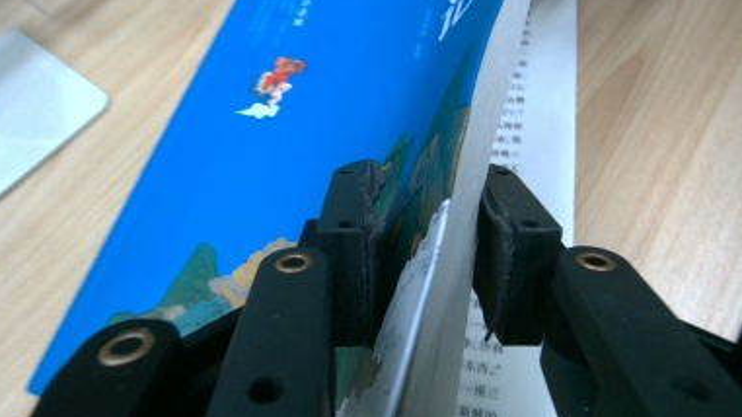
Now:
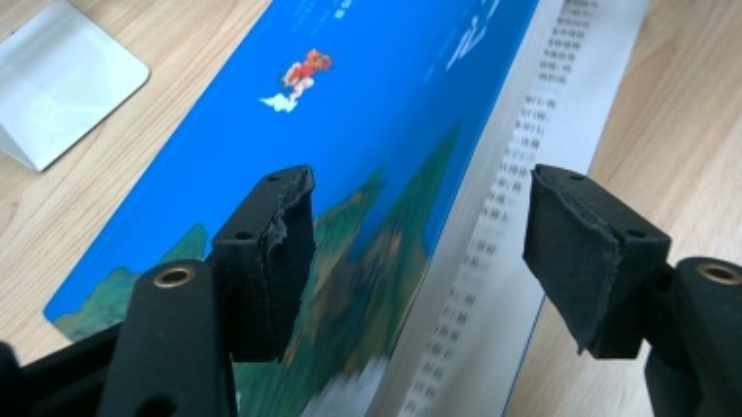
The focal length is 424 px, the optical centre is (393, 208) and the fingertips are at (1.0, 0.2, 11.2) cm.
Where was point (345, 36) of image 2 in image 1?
[310, 38]
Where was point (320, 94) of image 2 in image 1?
[299, 97]
